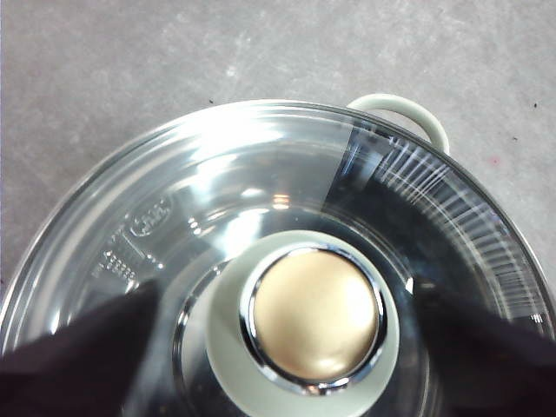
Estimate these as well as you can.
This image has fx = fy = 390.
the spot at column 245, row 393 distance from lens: 0.134 metres
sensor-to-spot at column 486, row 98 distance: 0.405 metres
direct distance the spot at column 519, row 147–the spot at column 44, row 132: 0.442 metres
